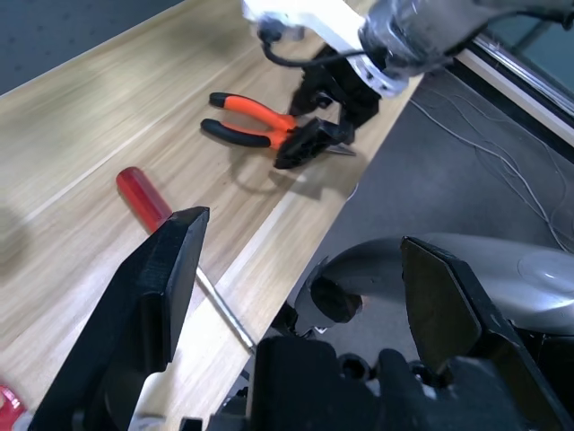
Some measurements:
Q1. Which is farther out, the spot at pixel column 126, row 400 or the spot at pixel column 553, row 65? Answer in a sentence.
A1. My answer is the spot at pixel column 553, row 65.

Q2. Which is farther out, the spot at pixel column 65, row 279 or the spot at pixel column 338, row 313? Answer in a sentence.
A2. My answer is the spot at pixel column 338, row 313.

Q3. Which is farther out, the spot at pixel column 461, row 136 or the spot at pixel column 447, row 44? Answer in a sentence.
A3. My answer is the spot at pixel column 461, row 136.

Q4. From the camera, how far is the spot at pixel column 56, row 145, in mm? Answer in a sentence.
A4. I'd say 307 mm.

